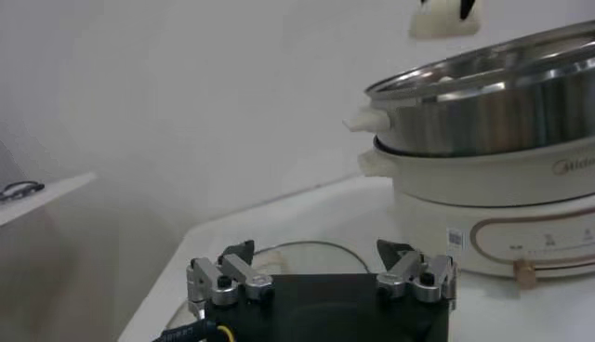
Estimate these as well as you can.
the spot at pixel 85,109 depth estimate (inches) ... 26.3
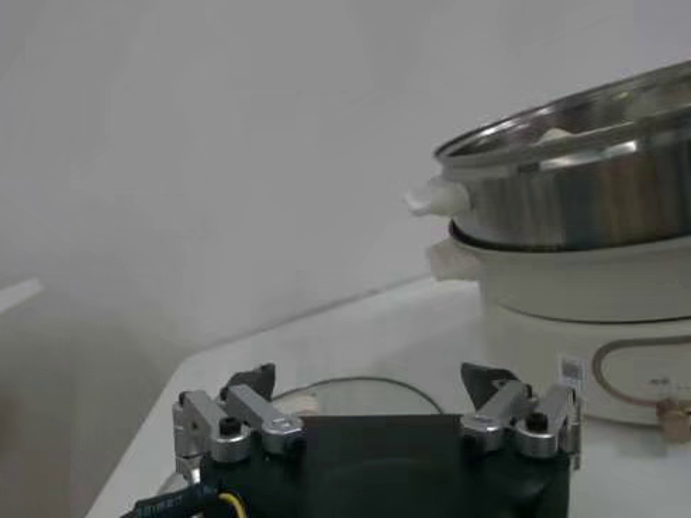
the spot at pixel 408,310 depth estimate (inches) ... 25.8
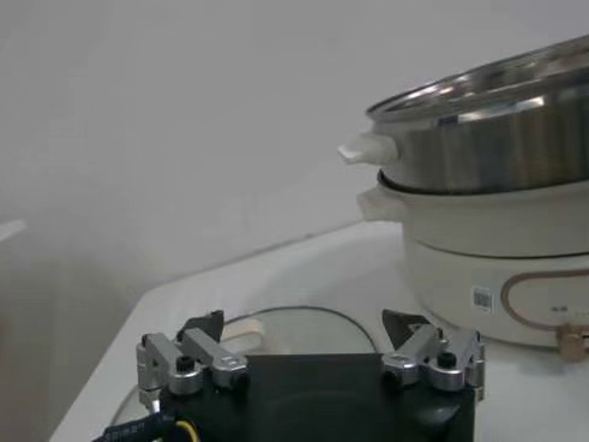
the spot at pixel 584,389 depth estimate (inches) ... 11.4
